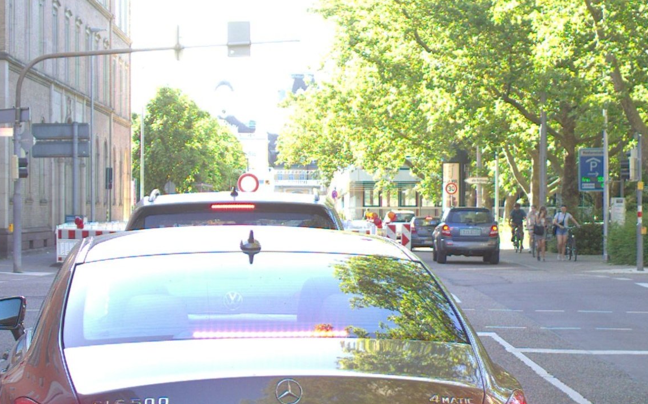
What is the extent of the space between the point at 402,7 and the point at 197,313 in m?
65.7

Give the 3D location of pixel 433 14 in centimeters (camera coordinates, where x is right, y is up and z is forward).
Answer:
(396, 677, 7059)

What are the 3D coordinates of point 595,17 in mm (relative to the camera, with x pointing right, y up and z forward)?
(7222, 4885, 51591)

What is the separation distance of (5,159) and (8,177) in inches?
21.1

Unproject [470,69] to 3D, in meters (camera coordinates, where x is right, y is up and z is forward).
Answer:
(5.20, 4.72, 69.25)

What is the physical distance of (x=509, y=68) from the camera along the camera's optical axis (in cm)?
7389

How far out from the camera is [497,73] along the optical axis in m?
68.8

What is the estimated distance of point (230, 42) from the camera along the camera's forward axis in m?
47.9

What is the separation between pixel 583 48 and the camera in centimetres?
5323

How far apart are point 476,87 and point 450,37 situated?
10.5m

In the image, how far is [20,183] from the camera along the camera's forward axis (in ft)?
186

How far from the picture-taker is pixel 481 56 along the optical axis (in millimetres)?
66201

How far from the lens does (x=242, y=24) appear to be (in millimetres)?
47852

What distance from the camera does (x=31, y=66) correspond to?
58723mm

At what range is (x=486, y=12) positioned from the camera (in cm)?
6481
